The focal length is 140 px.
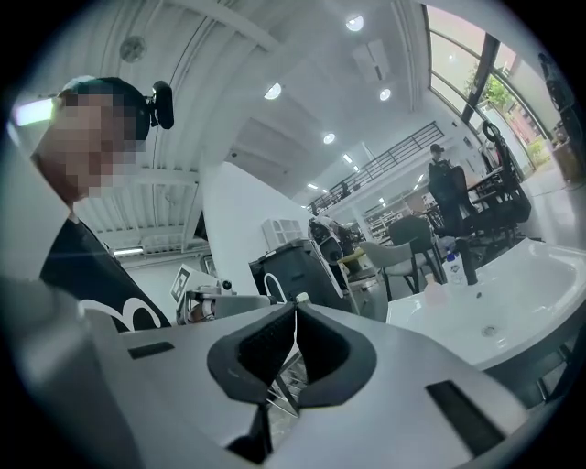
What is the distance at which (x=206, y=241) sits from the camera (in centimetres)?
341.9

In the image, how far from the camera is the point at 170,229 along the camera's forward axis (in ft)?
8.228

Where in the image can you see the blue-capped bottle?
[453,267]

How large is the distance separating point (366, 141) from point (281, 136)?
13.885ft

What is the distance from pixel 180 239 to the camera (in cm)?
314.5

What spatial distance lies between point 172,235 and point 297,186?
6.415 m

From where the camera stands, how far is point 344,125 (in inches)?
195.62

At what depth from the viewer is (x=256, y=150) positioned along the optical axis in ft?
17.397

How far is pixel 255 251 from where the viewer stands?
8.097ft

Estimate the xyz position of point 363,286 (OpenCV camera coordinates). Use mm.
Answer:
(1139, 856, 2074)

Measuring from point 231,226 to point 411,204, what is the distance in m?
7.426

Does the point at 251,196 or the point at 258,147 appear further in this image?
the point at 258,147

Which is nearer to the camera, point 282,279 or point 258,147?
point 282,279

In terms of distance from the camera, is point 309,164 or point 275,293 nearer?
point 275,293

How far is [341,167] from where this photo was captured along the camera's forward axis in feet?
21.590

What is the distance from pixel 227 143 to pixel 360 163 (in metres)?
6.921

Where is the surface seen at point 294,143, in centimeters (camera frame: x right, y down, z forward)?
(-4.5, -413.6, 556.3)

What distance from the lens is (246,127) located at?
13.870 ft
